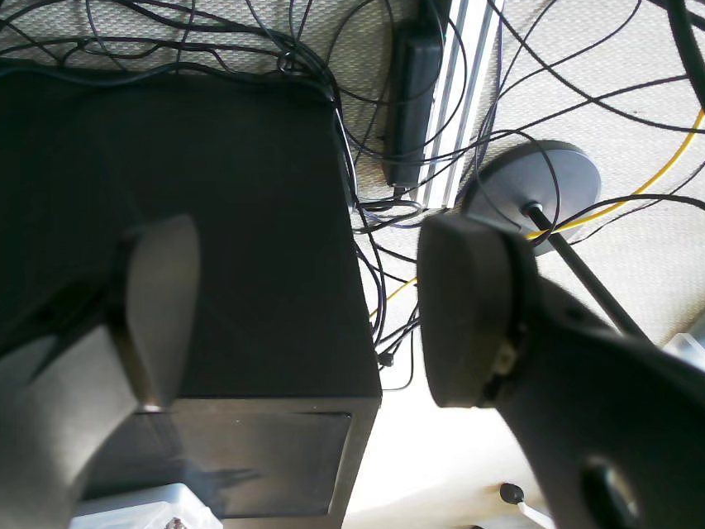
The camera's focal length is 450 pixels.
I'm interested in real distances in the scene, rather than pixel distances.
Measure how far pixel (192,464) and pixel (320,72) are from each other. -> 0.505 metres.
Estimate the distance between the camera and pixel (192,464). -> 0.271 metres.
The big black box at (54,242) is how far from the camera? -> 0.305 metres.
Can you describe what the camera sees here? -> Two dark gripper fingers reach in over a large black box-like object on the left. Many tangled cables run behind and beside it, near a metal rail and a round dark base with a pole. The surface behind them is pale and textured, and there is a clear plastic container at the bottom left.
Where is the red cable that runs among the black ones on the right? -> That cable is yellow, not red.
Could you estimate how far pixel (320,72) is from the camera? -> 0.599 metres.
